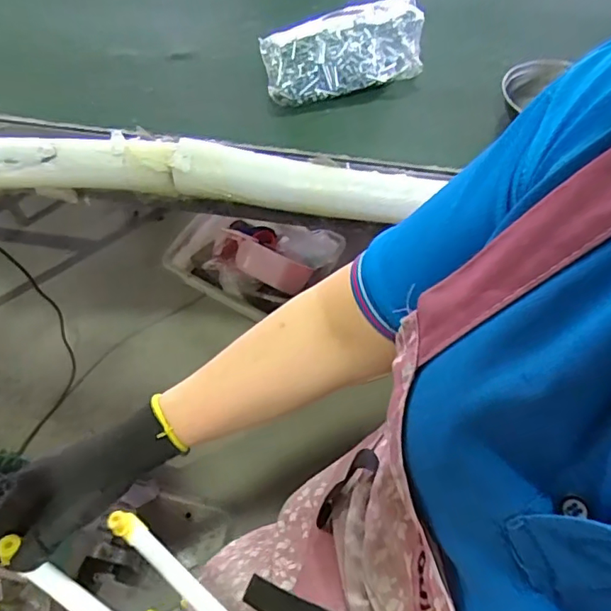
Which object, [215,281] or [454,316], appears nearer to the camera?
[454,316]

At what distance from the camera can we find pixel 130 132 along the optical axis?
86.5 centimetres

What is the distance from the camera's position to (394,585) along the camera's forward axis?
348 millimetres

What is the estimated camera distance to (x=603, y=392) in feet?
0.635

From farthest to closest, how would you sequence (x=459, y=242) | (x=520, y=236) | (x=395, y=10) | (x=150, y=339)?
(x=150, y=339), (x=395, y=10), (x=459, y=242), (x=520, y=236)

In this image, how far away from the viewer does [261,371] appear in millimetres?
394

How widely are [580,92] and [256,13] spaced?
105.5cm

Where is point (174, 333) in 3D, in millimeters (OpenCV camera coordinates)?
(-418, 90, 1710)

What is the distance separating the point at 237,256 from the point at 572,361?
1.528m

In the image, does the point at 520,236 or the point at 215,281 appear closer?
the point at 520,236

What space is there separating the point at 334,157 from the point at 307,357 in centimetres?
50.3

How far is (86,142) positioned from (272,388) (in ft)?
2.026

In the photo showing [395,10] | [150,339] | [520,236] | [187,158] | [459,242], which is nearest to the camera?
[520,236]

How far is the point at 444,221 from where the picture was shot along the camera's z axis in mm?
310

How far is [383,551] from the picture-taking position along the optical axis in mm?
378

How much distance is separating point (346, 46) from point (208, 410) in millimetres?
707

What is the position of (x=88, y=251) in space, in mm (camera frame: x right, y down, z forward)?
(-810, -200, 2015)

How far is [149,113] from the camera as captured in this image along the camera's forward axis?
0.940 metres

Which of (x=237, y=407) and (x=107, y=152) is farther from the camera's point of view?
(x=107, y=152)

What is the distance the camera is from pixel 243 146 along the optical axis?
828mm

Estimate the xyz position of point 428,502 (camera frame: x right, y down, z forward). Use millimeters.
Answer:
(53, 84, 228)

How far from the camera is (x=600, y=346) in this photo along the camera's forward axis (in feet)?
0.636

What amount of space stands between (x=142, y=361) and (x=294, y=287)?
1.700 feet
